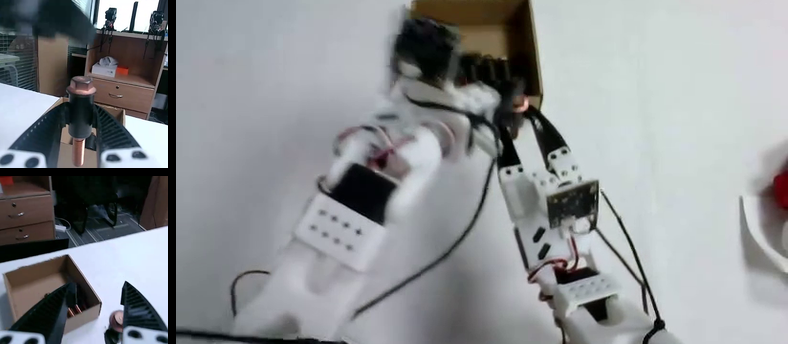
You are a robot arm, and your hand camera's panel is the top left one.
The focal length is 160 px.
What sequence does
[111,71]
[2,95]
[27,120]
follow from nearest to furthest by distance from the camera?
1. [27,120]
2. [2,95]
3. [111,71]

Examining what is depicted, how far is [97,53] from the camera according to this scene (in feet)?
3.622

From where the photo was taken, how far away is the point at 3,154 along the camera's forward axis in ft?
0.227

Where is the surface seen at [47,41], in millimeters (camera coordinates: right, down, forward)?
(-215, -251, 936)

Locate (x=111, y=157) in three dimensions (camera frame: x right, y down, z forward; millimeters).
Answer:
(12, 33, 73)

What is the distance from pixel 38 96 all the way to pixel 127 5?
1.186 metres

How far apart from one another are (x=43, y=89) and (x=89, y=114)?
903mm

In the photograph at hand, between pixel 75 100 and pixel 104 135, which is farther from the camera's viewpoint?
pixel 75 100

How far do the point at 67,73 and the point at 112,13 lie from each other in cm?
55.2

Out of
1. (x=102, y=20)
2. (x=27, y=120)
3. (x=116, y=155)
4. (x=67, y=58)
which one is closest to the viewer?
(x=116, y=155)

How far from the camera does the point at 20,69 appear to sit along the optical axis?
2.968 ft

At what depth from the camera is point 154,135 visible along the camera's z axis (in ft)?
1.106

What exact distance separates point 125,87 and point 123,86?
0.013m

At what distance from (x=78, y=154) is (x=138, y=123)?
0.269 metres

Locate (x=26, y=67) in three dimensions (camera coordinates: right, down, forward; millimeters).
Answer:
(-330, -97, 902)

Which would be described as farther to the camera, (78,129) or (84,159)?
(84,159)

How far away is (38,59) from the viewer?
88.3 centimetres

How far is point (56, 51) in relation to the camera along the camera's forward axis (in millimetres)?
1037

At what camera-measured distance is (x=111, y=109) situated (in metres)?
0.335

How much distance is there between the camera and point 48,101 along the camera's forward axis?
0.436 m

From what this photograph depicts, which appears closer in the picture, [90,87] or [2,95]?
[90,87]

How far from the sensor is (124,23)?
1.327 m

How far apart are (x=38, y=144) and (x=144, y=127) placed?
1.089 feet
